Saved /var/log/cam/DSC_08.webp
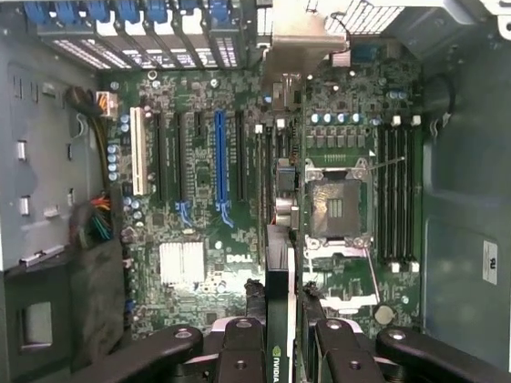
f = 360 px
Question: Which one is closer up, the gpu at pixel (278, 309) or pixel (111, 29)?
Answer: the gpu at pixel (278, 309)

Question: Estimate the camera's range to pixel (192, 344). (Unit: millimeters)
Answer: 95 millimeters

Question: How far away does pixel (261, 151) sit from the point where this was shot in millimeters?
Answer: 363 millimeters

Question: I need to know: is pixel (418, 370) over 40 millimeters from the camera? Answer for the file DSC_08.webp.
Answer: yes

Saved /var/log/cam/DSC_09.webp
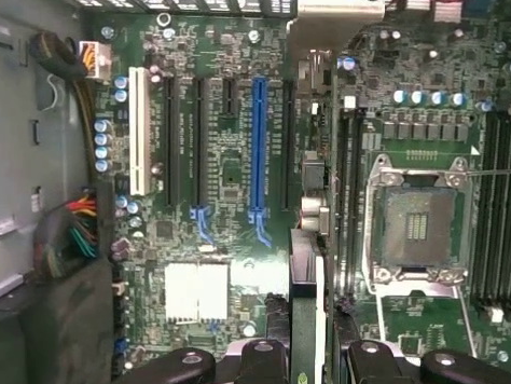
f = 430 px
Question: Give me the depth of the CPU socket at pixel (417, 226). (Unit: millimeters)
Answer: 300 millimeters

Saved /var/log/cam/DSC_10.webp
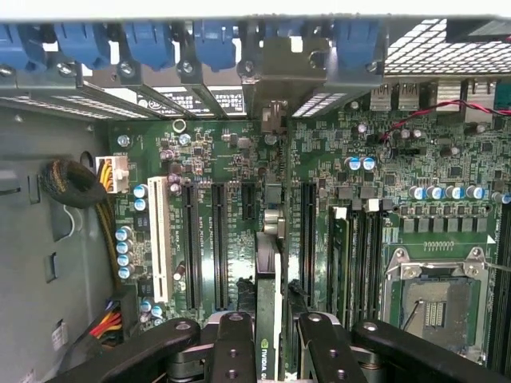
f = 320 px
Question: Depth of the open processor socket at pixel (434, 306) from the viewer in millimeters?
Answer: 230 millimeters

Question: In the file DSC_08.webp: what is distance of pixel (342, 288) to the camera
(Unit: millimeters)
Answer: 376 millimeters

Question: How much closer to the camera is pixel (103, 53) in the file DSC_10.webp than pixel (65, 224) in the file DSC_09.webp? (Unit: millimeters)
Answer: 165 millimeters

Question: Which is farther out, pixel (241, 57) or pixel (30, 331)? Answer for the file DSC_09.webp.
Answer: pixel (241, 57)

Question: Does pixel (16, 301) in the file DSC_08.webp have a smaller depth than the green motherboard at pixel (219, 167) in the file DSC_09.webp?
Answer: yes

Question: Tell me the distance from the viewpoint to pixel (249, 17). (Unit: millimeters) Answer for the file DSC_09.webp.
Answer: 289 millimeters

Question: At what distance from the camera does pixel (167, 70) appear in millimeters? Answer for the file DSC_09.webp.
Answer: 297 millimeters

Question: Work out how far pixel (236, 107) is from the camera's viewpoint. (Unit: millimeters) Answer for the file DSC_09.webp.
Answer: 296 millimeters

